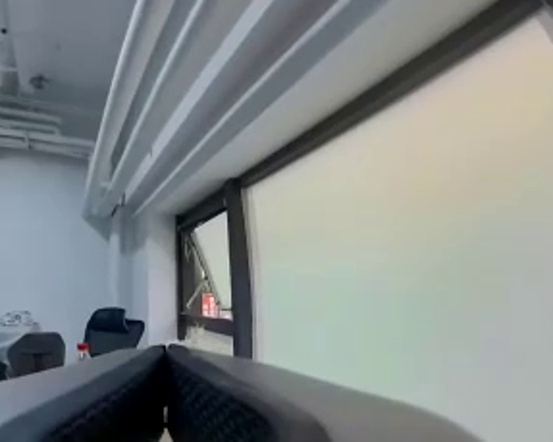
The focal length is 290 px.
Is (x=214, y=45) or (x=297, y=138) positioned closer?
(x=214, y=45)

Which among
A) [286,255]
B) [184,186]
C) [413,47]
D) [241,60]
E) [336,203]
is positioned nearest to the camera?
[413,47]

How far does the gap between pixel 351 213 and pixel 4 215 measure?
10.163 ft

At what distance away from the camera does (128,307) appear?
240.3cm

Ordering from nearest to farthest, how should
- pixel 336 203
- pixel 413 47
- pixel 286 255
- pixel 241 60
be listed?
pixel 413 47
pixel 241 60
pixel 336 203
pixel 286 255

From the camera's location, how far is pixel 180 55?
948mm

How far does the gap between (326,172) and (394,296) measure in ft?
1.813

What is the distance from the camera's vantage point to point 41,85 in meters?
1.752

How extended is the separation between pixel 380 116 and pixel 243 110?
538 millimetres

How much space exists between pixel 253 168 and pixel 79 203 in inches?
87.61

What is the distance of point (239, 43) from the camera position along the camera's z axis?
0.988 meters

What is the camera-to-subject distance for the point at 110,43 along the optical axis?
1.935 meters

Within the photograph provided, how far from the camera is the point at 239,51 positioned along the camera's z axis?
3.373ft

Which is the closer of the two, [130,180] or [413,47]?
[413,47]

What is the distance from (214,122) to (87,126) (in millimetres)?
2142

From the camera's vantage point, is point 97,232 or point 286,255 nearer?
point 286,255

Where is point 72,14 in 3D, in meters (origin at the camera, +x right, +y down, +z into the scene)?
(-1.446, -1.630, 1.545)

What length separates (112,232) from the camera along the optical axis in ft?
8.415

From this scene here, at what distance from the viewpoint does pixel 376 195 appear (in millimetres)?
1098

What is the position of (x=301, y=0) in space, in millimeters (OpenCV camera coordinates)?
(130, -714, 856)

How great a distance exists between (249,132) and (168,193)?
0.935 meters

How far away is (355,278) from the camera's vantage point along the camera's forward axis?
1.143 meters

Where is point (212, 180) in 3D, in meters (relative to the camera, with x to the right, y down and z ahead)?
(-0.366, -0.239, 1.690)
